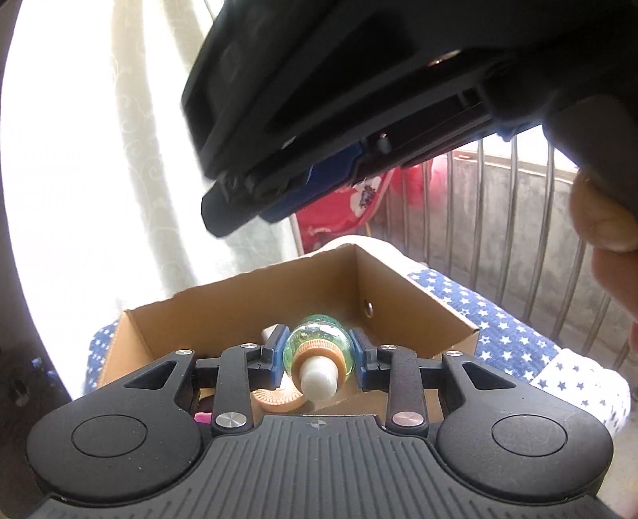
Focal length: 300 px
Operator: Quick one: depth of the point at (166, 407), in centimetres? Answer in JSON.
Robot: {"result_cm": 6.1}
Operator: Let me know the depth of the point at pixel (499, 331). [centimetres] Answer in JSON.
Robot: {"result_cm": 35.3}
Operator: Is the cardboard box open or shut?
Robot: The cardboard box is open at the top.
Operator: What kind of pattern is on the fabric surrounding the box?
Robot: The fabric has a pattern of stars in blue and white.
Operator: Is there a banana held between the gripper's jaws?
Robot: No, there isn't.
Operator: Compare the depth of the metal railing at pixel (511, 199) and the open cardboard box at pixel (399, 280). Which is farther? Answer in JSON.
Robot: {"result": "metal railing"}
